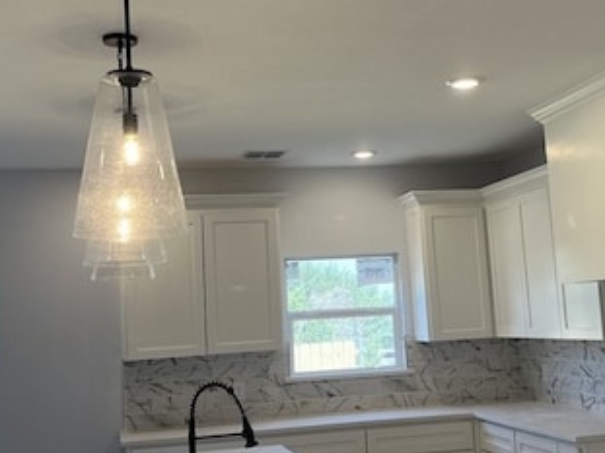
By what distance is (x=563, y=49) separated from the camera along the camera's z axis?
350 centimetres

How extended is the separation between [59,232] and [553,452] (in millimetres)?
3207

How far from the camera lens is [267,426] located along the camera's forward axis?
214 inches

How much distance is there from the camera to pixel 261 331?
5742 millimetres

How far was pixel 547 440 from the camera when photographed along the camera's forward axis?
472 centimetres

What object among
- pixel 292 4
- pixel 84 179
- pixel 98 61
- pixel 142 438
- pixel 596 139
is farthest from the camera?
pixel 142 438

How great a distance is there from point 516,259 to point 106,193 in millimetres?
3689

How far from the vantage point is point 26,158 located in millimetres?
5425

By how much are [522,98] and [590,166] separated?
477 millimetres

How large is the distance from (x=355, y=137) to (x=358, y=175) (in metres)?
1.08

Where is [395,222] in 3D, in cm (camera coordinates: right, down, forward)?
(64, -3, 629)

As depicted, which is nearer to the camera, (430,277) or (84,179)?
(84,179)

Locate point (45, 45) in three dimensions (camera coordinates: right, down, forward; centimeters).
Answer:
(-90, -64, 324)

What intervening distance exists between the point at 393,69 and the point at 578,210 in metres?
1.20

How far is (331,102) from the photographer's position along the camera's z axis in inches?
169

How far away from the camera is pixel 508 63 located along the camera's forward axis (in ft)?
12.1

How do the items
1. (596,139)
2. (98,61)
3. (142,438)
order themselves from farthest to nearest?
(142,438), (596,139), (98,61)

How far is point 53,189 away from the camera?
5831 millimetres

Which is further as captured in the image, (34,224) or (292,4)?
(34,224)

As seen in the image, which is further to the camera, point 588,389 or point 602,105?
point 588,389

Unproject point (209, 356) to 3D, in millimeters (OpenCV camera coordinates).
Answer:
(-586, 820, 5895)

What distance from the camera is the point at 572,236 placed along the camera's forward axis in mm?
4339

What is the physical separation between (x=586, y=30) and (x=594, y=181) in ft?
3.38
